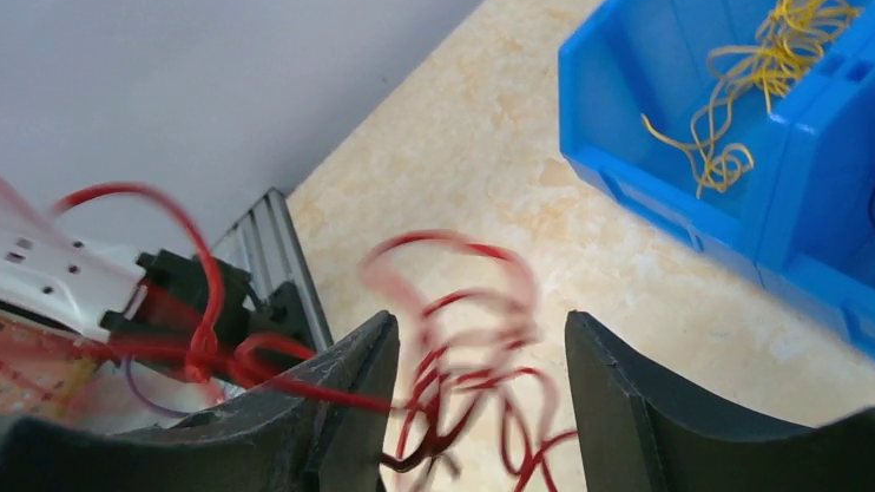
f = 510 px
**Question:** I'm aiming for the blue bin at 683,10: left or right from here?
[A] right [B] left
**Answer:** A

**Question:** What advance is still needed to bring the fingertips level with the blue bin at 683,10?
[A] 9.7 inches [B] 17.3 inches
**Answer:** A

